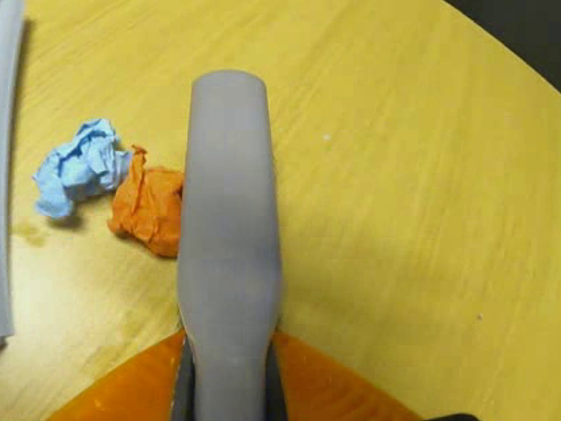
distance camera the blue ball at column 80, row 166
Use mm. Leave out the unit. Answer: 180
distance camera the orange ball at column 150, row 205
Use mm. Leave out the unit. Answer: 181
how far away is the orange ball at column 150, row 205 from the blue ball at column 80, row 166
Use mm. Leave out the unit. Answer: 39
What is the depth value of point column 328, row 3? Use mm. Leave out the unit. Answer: 354
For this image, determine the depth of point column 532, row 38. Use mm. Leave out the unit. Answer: 446
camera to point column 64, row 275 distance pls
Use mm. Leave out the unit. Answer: 184
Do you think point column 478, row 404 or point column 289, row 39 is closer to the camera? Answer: point column 478, row 404
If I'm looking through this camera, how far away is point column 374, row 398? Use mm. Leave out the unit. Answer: 101
